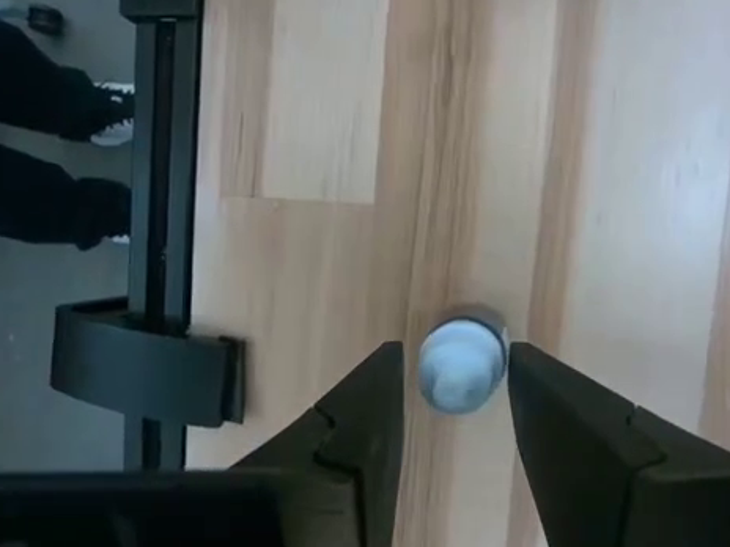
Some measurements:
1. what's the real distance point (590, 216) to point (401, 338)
~2.3 in.
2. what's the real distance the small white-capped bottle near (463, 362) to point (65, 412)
~55.1 in.
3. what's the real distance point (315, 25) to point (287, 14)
~0.4 in.
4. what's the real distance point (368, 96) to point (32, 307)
~54.3 in.
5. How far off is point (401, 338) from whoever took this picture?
~5.5 in.
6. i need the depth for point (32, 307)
~49.8 in.
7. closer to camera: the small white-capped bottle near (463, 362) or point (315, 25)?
The small white-capped bottle near (463, 362).
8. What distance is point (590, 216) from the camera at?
~4.9 in.
